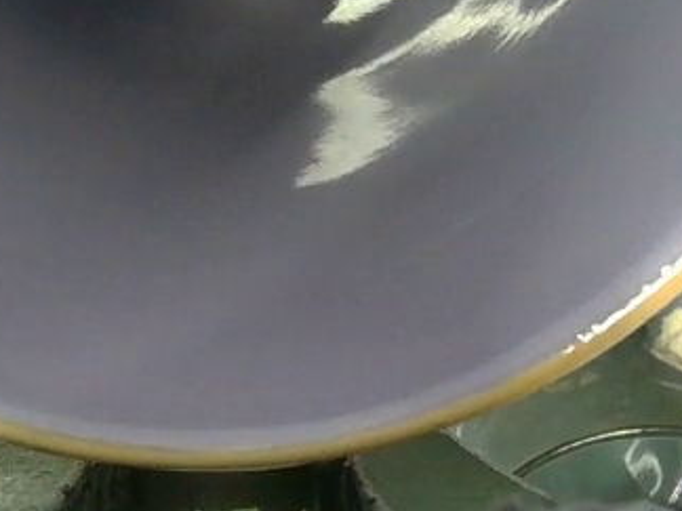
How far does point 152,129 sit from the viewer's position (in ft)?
0.375

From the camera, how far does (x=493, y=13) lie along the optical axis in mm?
113

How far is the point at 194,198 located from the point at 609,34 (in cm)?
4.8

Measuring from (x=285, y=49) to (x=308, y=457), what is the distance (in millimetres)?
77

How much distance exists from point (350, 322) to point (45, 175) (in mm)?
39

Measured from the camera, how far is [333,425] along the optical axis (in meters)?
0.073

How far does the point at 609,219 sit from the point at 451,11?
5.5 cm

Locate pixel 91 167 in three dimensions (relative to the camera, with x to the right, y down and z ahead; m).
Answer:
(-0.029, -0.010, 0.104)

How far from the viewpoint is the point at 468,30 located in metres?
0.116

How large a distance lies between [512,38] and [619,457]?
0.408 ft

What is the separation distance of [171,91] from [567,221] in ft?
0.208

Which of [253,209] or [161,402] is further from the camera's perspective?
[253,209]

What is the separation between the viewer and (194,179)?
108 mm

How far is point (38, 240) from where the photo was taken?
3.51 inches

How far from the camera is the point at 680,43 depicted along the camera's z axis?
81 mm

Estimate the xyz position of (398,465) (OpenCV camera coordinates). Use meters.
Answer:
(0.005, 0.018, 0.081)

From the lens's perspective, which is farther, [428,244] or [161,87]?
[161,87]

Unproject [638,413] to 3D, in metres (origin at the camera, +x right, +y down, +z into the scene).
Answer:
(0.065, 0.034, 0.211)

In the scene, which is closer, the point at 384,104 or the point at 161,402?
the point at 161,402

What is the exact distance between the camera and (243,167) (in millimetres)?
111

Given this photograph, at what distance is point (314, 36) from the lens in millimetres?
136
